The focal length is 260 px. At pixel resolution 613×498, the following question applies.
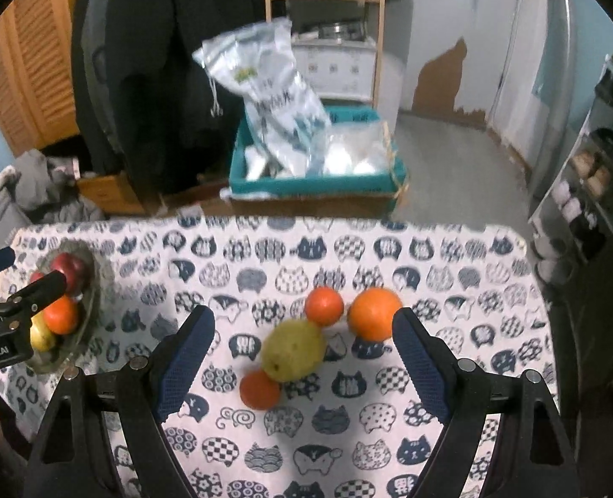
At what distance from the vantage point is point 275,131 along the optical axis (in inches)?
19.59

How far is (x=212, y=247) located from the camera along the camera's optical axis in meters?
0.352

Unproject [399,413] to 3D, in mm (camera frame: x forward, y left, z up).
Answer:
(238, -105, -185)

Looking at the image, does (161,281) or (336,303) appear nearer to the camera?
(336,303)

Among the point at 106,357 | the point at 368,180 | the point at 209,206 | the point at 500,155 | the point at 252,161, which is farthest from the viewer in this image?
the point at 500,155

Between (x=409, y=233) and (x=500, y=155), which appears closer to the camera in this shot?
(x=409, y=233)

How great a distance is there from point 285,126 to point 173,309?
0.389 metres

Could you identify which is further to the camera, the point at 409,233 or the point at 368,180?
the point at 368,180

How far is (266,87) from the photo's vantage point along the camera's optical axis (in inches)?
17.61

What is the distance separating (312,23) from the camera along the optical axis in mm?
596

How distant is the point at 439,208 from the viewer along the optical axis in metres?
0.929

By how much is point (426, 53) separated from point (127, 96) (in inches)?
57.42

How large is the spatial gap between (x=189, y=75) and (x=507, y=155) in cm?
170.1

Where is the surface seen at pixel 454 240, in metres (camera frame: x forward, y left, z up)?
(0.345, -0.220, 0.012)

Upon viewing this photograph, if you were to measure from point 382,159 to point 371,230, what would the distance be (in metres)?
0.199

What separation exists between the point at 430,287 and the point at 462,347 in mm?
95

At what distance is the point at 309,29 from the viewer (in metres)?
0.573

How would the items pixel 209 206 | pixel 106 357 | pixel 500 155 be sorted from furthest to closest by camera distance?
1. pixel 500 155
2. pixel 209 206
3. pixel 106 357

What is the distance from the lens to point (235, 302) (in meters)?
0.316

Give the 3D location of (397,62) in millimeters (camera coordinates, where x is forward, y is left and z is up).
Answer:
(764, -349, 705)

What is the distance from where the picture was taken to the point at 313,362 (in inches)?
9.25

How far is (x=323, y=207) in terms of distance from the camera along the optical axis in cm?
52.6

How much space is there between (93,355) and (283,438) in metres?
0.288
